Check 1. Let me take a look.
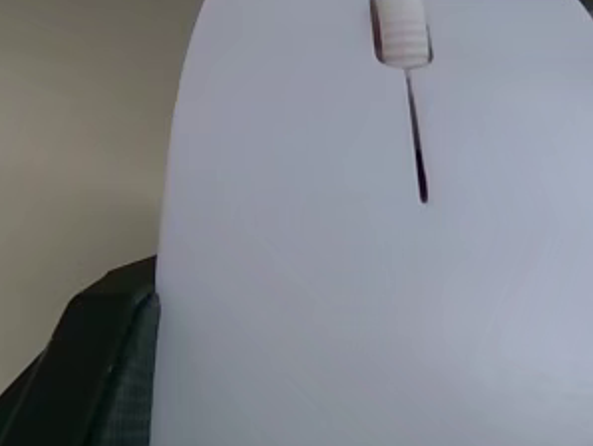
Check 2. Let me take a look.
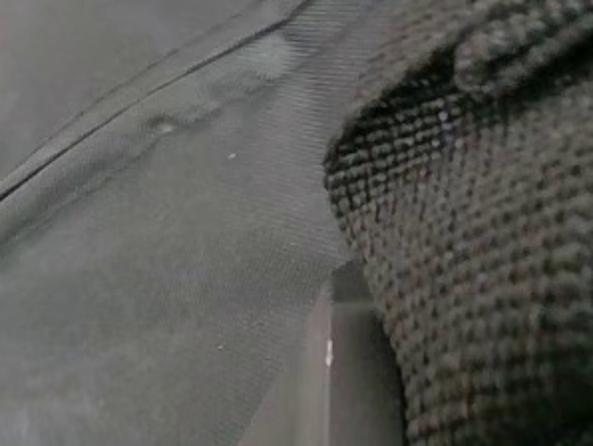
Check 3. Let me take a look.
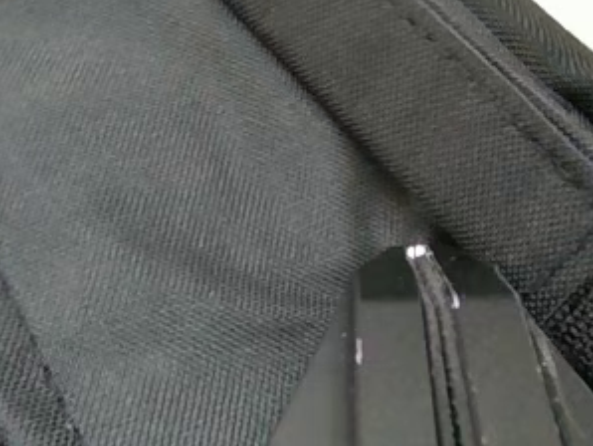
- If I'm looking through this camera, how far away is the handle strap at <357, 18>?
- around 107 mm
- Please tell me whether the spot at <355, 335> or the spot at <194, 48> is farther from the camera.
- the spot at <194, 48>
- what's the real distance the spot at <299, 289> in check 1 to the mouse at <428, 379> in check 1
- around 15 mm
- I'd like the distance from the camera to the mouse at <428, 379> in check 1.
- around 73 mm
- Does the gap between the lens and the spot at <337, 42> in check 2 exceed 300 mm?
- no
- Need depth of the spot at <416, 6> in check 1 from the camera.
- around 99 mm
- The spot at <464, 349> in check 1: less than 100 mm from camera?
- yes
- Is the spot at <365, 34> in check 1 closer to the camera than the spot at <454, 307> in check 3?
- no
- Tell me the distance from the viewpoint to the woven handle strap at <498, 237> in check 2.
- around 64 mm
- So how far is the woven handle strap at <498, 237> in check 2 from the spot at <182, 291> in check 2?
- around 91 mm
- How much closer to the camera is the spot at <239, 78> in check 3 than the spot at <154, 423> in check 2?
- 28 mm
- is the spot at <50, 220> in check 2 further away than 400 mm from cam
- no
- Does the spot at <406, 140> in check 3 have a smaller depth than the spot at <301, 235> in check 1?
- no
